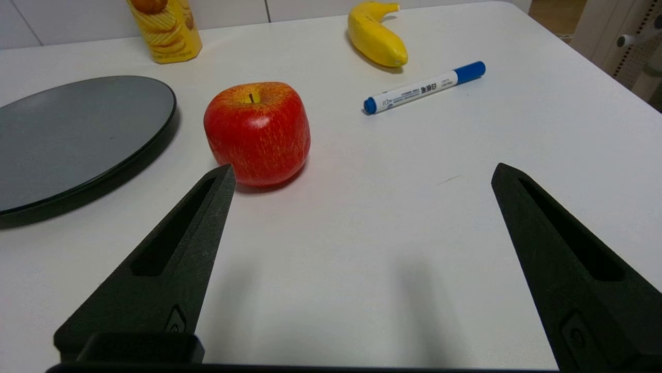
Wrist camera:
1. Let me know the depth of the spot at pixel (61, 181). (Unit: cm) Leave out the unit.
27.3
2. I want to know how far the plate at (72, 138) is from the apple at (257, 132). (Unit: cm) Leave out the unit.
22.0
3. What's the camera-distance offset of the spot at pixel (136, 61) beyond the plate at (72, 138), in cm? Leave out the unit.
16.3
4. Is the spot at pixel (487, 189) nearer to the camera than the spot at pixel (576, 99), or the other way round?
spot at pixel (487, 189)
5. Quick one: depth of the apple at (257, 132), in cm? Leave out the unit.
22.4
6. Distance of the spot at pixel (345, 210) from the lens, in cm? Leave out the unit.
24.2
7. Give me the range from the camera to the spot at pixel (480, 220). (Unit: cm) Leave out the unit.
22.6
